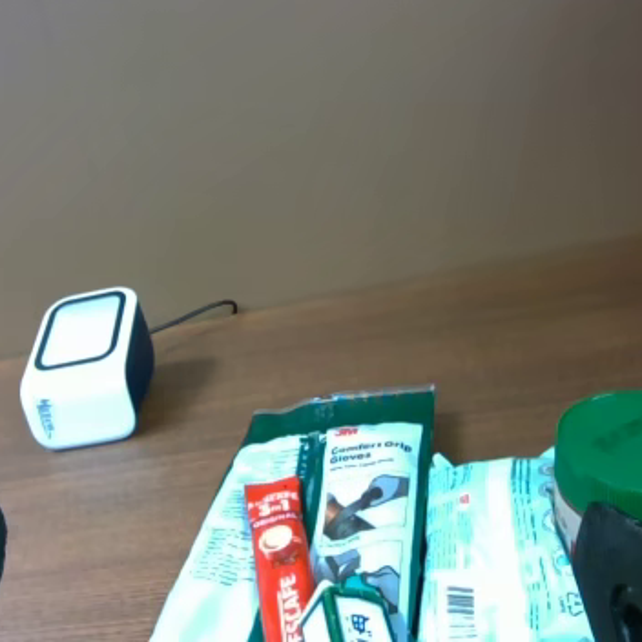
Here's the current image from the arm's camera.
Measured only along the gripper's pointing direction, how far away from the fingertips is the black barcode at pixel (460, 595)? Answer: 11.3 centimeters
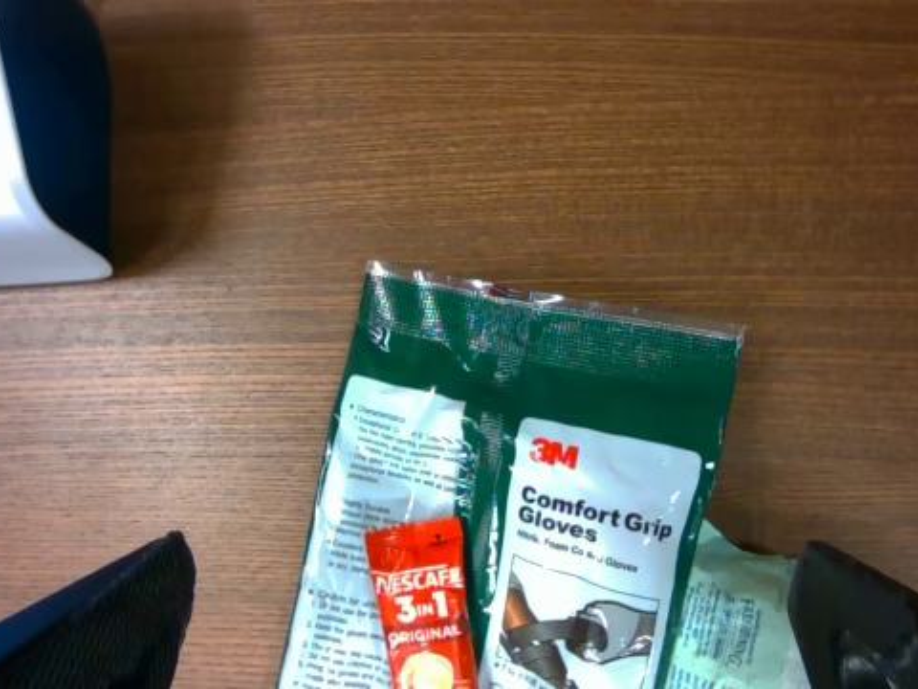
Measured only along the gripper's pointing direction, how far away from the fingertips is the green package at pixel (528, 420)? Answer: 10.9 centimeters
